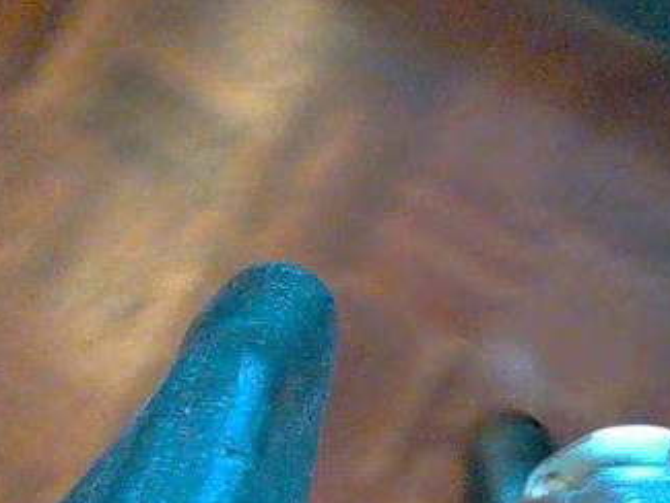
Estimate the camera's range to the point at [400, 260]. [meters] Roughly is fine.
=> 0.69
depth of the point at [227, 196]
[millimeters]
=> 720
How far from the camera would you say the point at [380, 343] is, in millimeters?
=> 687
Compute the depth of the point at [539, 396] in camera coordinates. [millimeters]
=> 657
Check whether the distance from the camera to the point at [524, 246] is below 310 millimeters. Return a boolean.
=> false
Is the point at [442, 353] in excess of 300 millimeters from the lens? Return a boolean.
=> true
